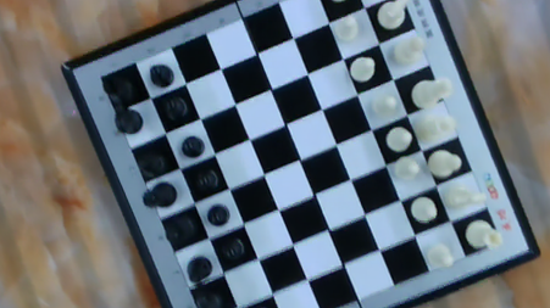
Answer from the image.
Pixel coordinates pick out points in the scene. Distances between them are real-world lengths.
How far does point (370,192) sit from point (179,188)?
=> 112 millimeters
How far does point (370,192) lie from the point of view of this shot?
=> 323 millimeters
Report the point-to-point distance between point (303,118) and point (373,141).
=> 44 millimeters
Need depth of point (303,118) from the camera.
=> 324 millimeters
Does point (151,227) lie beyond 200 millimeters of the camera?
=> yep
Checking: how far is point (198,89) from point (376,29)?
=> 109 millimeters
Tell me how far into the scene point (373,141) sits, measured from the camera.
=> 324 millimeters
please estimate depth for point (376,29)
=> 324 millimeters
